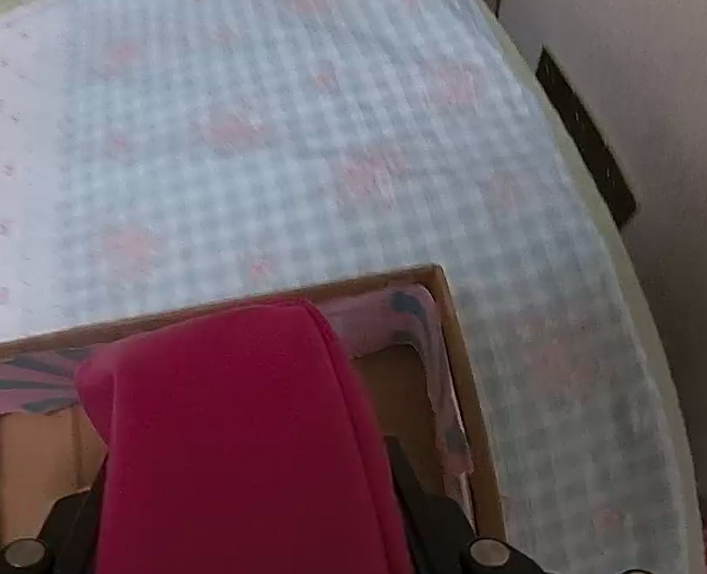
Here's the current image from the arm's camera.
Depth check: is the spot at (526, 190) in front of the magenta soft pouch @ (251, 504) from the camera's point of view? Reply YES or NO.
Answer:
NO
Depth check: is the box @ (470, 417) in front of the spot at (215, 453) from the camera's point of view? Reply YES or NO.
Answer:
NO
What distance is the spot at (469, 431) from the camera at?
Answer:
19.2 cm
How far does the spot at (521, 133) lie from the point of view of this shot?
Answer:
34.8 cm
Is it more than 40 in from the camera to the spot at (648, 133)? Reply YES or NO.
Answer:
NO
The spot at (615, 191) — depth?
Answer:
56.1 cm
